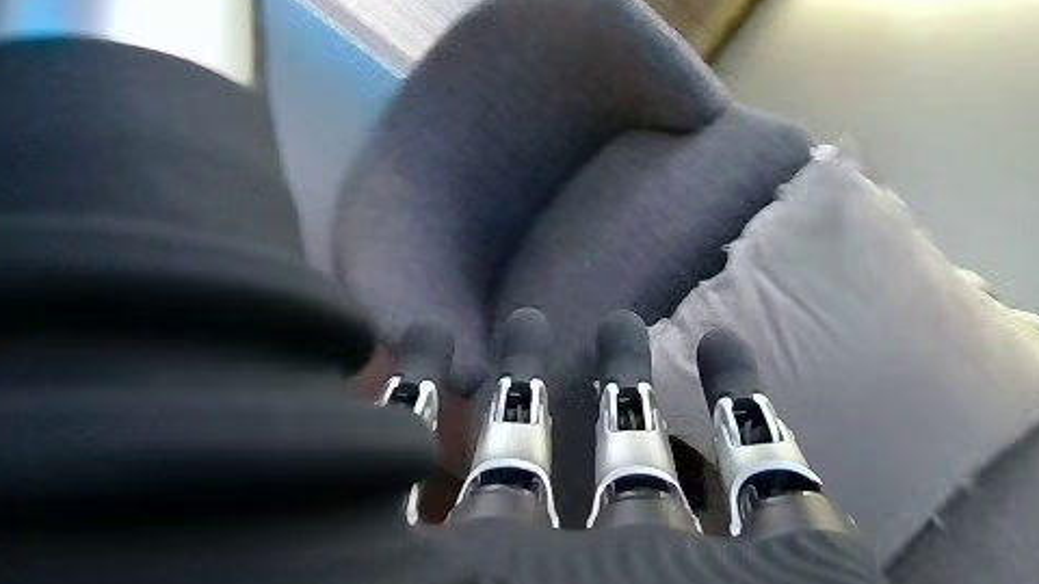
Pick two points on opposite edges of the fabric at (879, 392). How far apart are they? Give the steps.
True size ≈ 34.8 cm
Opposite edges: (726, 267), (977, 473)
Apparent size = √((977 - 726)² + (473 - 267)²) = 325 px
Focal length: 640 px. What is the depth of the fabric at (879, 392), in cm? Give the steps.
Distance from the camera = focal length × true size / apparent size = 640 × 34.8 / 325 = 68.5 cm
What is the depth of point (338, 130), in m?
1.432
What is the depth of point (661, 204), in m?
0.871
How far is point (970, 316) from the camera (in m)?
0.661
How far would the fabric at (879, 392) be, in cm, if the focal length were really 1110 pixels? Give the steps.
Distance from the camera = focal length × true size / apparent size = 1110 × 34.8 / 325 = 118.9 cm
